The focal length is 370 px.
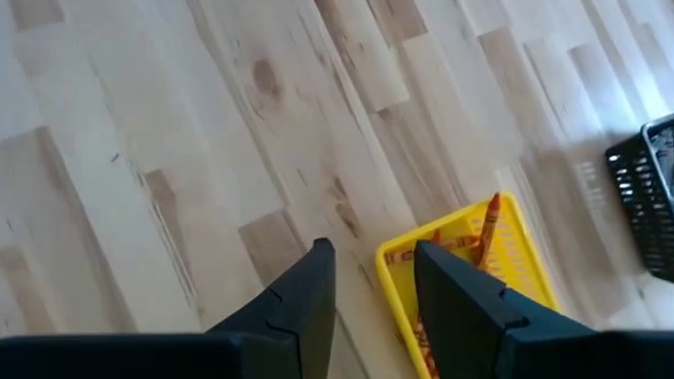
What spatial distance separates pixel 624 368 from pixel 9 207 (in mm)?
330

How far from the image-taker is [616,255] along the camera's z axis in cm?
34.5

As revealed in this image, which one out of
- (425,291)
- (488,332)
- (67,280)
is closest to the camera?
(488,332)

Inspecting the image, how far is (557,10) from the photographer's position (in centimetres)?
36.6

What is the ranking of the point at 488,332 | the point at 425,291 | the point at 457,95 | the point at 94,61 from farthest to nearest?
the point at 457,95
the point at 94,61
the point at 425,291
the point at 488,332

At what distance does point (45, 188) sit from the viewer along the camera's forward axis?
0.258m

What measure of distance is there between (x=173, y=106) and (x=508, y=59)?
0.298 meters

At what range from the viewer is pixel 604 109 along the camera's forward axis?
363mm

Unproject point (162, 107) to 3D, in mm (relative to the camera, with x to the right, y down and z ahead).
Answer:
(-131, -61, 281)

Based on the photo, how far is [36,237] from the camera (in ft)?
0.832

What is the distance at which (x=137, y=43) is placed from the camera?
283mm

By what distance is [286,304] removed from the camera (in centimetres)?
6.6

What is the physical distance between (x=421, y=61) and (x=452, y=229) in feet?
0.492

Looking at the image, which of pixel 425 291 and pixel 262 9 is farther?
pixel 262 9

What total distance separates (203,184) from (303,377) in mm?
240

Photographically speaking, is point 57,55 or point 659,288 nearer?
point 57,55

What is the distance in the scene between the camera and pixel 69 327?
251 mm

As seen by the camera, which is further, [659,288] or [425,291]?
[659,288]

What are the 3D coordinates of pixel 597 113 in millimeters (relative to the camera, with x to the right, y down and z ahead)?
(259, -76, 361)

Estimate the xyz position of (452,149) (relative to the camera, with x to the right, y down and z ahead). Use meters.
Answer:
(0.102, -0.035, 0.324)

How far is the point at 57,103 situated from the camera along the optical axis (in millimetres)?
267

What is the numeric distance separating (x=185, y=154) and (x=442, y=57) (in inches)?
9.23

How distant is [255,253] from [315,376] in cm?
21.7
